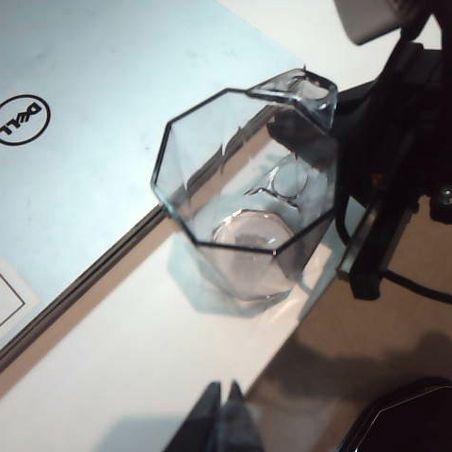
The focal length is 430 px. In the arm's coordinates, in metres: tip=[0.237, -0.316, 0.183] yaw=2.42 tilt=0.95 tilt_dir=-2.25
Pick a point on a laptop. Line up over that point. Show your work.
Laptop: at (80, 141)
Going straight down, the gripper lands at: (283, 427)
Offset right in the picture ~ -0.121 m
Offset up in the picture ~ 0.160 m
Picture right, in the arm's axes = (cos(yaw), sin(yaw)) = (cos(2.42), sin(2.42)) = (-0.751, 0.661)
Picture up, in the arm's axes = (-sin(yaw), cos(yaw)) = (-0.661, -0.751)
Move = offset right * picture right + offset up * picture up = -0.121 * (-0.751, 0.661) + 0.160 * (-0.661, -0.751) = (-0.015, -0.200) m
New position = tip + move = (0.237, -0.316) + (-0.015, -0.200) = (0.222, -0.516) m
Length of the move = sqrt((-0.015)**2 + (-0.200)**2) = 0.201 m
Lined up already (within 0.02 m)? 0.201 >= 0.02, so no
